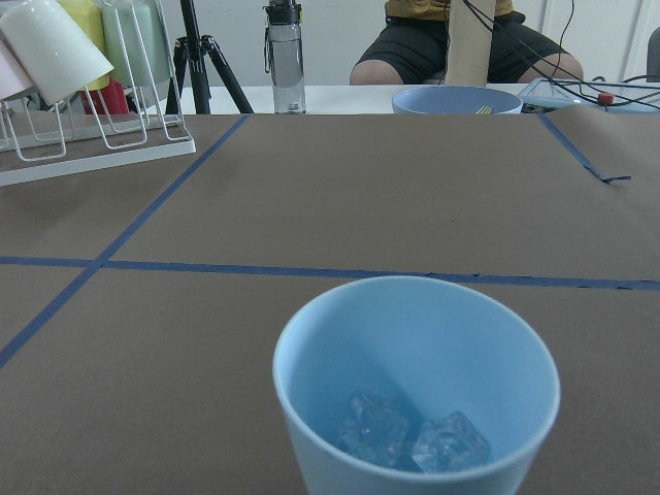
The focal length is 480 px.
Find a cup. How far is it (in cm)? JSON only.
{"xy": [427, 344], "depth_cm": 17.2}
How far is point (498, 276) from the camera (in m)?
0.318
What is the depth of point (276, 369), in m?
0.136
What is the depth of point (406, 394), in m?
0.183
